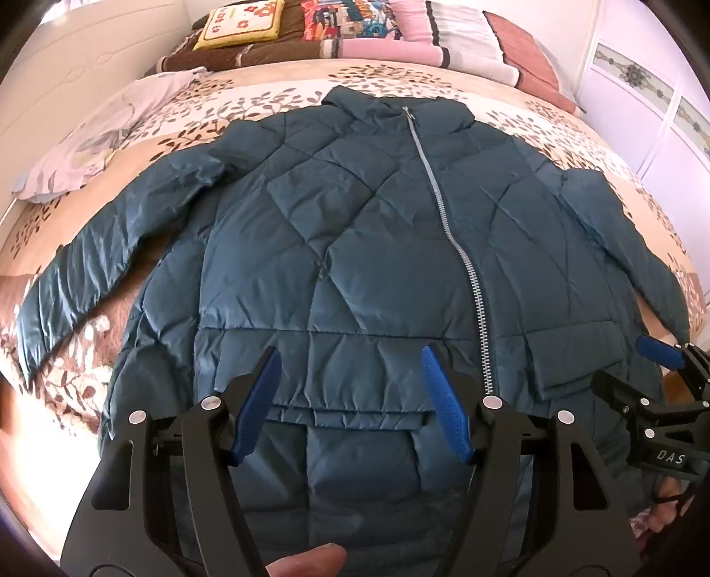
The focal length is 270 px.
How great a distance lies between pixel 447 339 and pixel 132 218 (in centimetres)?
30.7

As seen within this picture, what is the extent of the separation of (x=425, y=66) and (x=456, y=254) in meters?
0.894

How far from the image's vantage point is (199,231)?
8.28 inches

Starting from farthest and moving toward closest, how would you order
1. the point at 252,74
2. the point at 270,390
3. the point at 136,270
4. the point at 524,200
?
1. the point at 252,74
2. the point at 524,200
3. the point at 136,270
4. the point at 270,390

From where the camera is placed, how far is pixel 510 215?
251 mm

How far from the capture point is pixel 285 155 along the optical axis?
27.5 centimetres

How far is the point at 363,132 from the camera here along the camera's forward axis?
0.325 metres

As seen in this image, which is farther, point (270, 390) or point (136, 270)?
point (136, 270)

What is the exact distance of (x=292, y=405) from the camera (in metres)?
0.146

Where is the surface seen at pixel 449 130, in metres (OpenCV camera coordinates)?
(0.149, -0.232, 0.343)

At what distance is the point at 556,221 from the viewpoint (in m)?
0.251

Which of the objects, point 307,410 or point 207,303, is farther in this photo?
point 207,303

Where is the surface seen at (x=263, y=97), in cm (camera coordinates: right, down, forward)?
(-18.4, -39.3, 45.2)

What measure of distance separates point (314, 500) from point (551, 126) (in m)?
0.926

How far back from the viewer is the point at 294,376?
0.153 metres

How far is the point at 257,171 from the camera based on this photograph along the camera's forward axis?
0.254 metres

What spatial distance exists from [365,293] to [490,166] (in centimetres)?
27.1

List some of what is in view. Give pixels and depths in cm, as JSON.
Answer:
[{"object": "teal quilted jacket", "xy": [355, 248], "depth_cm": 19.5}, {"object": "bed", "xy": [554, 119], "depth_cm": 59.1}, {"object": "flap pocket", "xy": [355, 404], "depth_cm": 14.8}, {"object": "silver zipper", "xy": [443, 221], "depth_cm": 24.3}]
